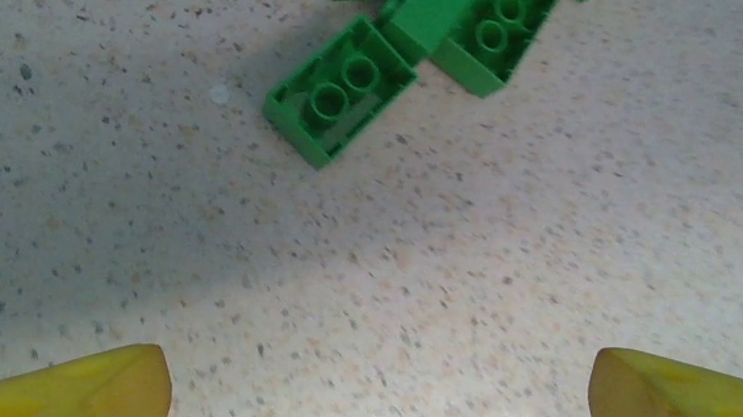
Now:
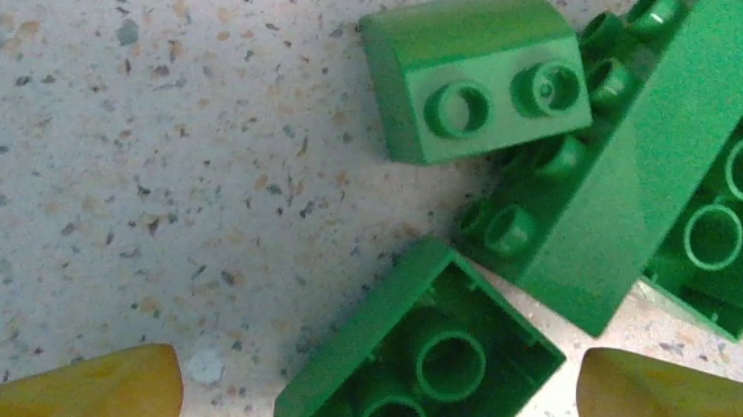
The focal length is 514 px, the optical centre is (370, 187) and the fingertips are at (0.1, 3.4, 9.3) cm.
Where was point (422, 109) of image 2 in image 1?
out of view
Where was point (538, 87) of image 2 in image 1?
out of view
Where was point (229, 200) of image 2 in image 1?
[241, 6]
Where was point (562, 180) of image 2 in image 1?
out of view
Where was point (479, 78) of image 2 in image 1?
out of view
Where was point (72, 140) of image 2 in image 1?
out of view
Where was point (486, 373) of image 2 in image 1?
[378, 77]
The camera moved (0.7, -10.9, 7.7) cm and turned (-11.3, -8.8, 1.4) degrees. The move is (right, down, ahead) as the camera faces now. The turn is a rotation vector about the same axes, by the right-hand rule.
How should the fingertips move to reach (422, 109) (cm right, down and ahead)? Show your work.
In image 1: out of view, so can't triangulate
Estimated depth ~ 8.5 cm
Right of the camera = (x - centre x) * depth / focal length = (422 - 370) * 8.5 / 514 = 0.9 cm
Down from the camera = (y - centre y) * depth / focal length = (109 - 187) * 8.5 / 514 = -1.3 cm
From the fingertips = (right, down, depth) - fingertips = (0.9, -1.3, 8.5) - (0.1, 3.4, 9.3) = (0.8, -4.7, -0.8) cm
If I closed now, would that point be between the fingertips? no
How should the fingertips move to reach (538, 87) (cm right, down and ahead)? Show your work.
In image 1: out of view, so can't triangulate
Estimated depth ~ 8.3 cm
Right of the camera = (x - centre x) * depth / focal length = (538 - 370) * 8.3 / 514 = 2.7 cm
Down from the camera = (y - centre y) * depth / focal length = (87 - 187) * 8.3 / 514 = -1.6 cm
From the fingertips = (right, down, depth) - fingertips = (2.7, -1.6, 8.3) - (0.1, 3.4, 9.3) = (2.6, -5.0, -1.0) cm
If I closed now, would that point be between the fingertips? no
